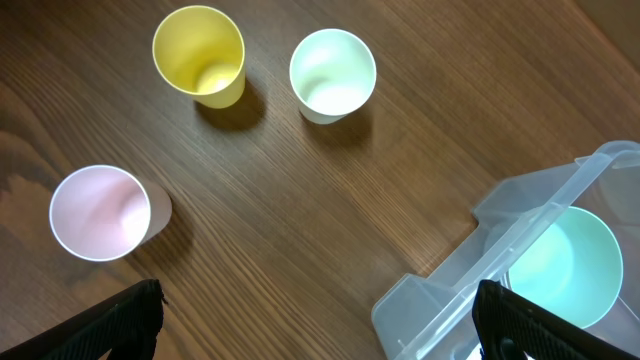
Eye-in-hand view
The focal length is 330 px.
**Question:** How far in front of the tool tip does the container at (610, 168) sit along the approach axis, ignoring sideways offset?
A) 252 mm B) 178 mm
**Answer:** B)

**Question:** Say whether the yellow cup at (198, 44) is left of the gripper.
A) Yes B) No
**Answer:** A)

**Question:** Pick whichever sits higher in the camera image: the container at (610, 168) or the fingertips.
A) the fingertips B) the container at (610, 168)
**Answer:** B)

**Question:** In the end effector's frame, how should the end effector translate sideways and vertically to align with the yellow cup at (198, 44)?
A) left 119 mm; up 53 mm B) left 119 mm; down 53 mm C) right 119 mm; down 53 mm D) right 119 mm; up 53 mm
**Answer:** A)

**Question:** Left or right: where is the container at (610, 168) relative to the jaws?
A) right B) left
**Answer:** A)

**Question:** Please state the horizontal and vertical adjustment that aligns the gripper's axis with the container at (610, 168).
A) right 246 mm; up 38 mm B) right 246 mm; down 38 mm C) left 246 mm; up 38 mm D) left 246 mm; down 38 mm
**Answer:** B)

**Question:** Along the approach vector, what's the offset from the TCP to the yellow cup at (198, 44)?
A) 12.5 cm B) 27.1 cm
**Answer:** B)

